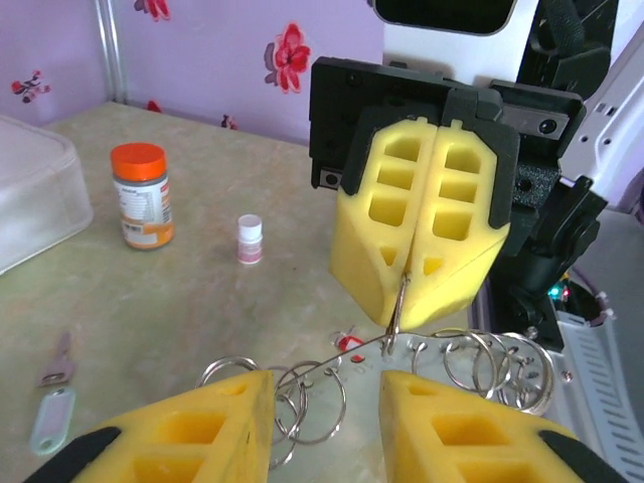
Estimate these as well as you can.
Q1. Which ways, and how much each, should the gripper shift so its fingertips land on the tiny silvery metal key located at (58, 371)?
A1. Left 214 millimeters, then down 170 millimeters, then forward 149 millimeters.

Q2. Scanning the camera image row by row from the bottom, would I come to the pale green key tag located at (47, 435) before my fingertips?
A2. Yes.

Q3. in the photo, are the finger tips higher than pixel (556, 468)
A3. Yes.

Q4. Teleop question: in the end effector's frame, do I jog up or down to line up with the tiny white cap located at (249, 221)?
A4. Down.

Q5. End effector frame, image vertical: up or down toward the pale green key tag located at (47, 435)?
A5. Down.

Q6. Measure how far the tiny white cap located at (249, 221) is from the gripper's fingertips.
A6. 348 millimeters.

